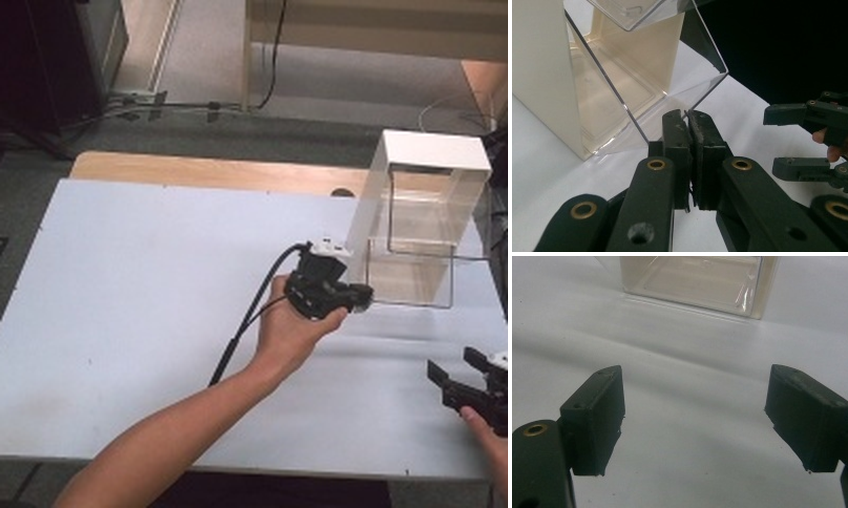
Tell me how far into the scene point (715, 92) sits, measured from the camera. (in cm)
=> 32.8 cm
Is it more than 10 cm from the camera to point (609, 54)?
=> yes
Looking at this photo, what's the depth of point (701, 240)? (in cm)
=> 19.5 cm
Which is further into the scene, point (595, 109) or point (743, 92)?
=> point (743, 92)
